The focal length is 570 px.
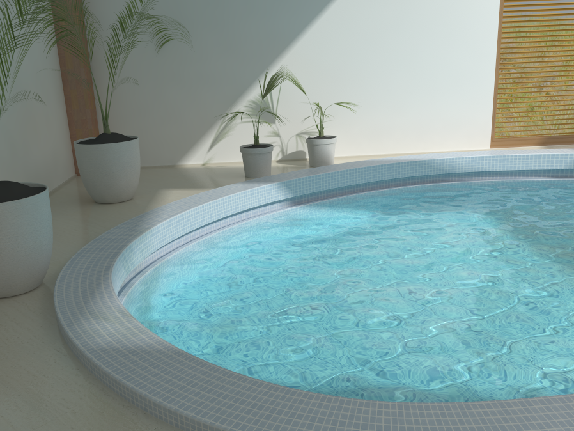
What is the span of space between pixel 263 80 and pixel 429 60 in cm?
225

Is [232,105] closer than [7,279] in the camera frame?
No

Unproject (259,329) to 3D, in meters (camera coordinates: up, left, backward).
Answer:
(-0.73, 0.17, -3.61)

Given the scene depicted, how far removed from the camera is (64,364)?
2755 mm

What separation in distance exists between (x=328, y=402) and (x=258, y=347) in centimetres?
118

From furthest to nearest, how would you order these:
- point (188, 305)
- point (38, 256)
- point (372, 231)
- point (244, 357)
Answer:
point (372, 231), point (188, 305), point (38, 256), point (244, 357)

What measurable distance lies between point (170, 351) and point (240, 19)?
18.6 ft

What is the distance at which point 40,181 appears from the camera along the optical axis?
6197 mm

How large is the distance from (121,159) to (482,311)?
3.75 meters

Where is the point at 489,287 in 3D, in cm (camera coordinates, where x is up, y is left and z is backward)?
(-52, -146, -412)

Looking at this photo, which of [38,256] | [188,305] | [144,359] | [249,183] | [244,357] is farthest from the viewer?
[249,183]

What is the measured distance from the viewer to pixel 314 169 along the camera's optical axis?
683cm

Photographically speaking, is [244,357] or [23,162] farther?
[23,162]

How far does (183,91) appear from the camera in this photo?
24.9ft

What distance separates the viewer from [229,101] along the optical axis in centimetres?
765

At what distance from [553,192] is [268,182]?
3.35 meters

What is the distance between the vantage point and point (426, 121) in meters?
7.92

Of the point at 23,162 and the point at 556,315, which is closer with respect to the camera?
the point at 556,315

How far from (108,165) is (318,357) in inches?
134

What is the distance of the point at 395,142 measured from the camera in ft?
26.1

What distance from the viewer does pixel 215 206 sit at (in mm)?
5563

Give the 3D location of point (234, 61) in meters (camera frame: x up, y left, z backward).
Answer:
(2.03, 0.69, -7.52)

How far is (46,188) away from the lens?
12.2 feet
